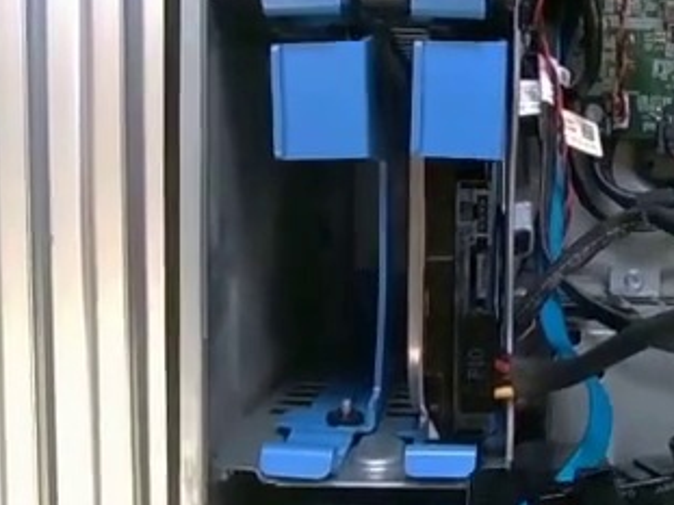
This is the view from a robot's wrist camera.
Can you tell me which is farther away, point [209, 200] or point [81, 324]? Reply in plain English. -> Point [81, 324] is the farther one.
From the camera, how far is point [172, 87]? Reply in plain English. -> It's 19.2 centimetres away.
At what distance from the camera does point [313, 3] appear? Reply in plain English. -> I'd estimate 19.2 centimetres.
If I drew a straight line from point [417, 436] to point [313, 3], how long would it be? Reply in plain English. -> Somewhere around 10.3 centimetres.
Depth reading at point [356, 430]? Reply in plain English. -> It's roughly 22.5 centimetres from the lens.
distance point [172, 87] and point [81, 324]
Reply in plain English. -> ~20.3 centimetres
